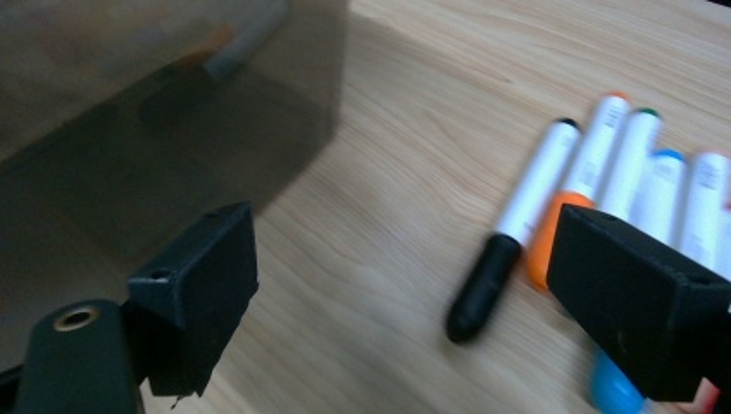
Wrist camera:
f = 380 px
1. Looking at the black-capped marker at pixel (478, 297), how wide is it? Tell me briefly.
Measured across, the black-capped marker at pixel (478, 297) comes to 1.3 centimeters.
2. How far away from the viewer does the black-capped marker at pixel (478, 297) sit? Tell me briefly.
The z-distance from the camera to the black-capped marker at pixel (478, 297) is 13.8 centimeters.
